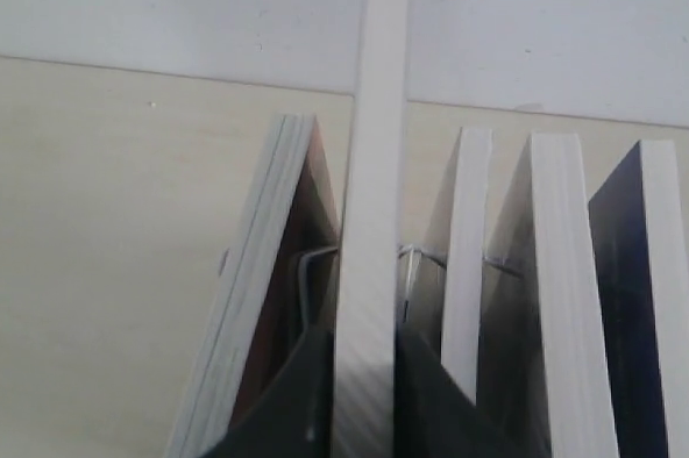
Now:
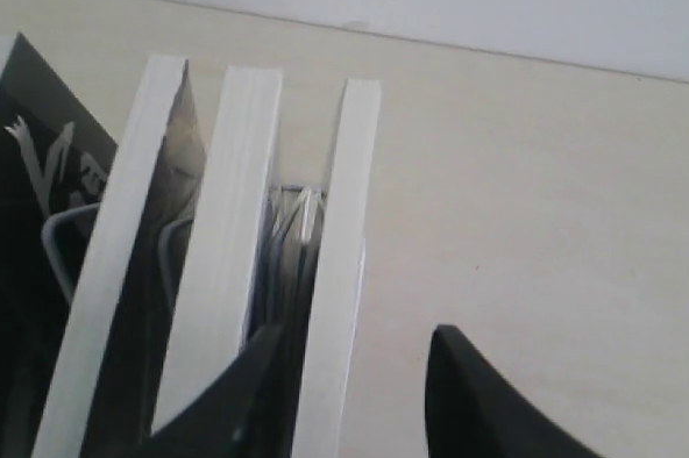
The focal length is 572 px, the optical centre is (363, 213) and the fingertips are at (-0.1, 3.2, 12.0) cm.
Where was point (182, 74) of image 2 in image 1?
[491, 143]
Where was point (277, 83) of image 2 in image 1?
[575, 142]
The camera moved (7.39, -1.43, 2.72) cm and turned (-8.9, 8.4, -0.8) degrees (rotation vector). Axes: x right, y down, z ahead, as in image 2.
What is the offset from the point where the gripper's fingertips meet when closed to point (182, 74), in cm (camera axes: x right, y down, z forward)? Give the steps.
In image 1: (491, 143)
Lens distortion: small
Without the rotation = (491, 143) rotated by (8.9, -8.4, 0.8) degrees = (409, 54)
Parallax in x = 409 - 182 = 227 px
Pixels from centre = 409 - 363 = 46 px
Depth = (focal length * move right - pixels from centre * move ahead) / parallax = (572 * 7.39 - 46 * 2.72) / 227 = (4227.08 - 125.12) / 227 = 4101.96 / 227 = 18.1 cm
Right of the camera = (x - centre x) * depth / focal length = (182 - 363) * 18.1 / 572 = -5.7 cm
Down from the camera = (y - centre y) * depth / focal length = (74 - 213) * 18.1 / 572 = -4.4 cm
From the fingertips = (right, down, depth) - fingertips = (-5.7, -4.4, 18.1) - (-0.1, 3.2, 12.0) = (-5.6, -7.6, 6.1) cm
Is that point where the fingertips would close? no
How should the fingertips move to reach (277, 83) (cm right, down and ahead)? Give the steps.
In image 1: (575, 142)
Lens distortion: small
Without the rotation = (575, 142) rotated by (8.9, -8.4, 0.8) degrees = (490, 57)
Parallax in x = 490 - 277 = 213 px
Pixels from centre = 490 - 363 = 127 px
Depth = (focal length * move right - pixels from centre * move ahead) / parallax = (572 * 7.39 - 127 * 2.72) / 213 = (4227.08 - 345.44) / 213 = 3881.64 / 213 = 18.2 cm
Right of the camera = (x - centre x) * depth / focal length = (277 - 363) * 18.2 / 572 = -2.7 cm
Down from the camera = (y - centre y) * depth / focal length = (83 - 213) * 18.2 / 572 = -4.1 cm
From the fingertips = (right, down, depth) - fingertips = (-2.7, -4.1, 18.2) - (-0.1, 3.2, 12.0) = (-2.6, -7.3, 6.2) cm
Is that point where the fingertips would close? no
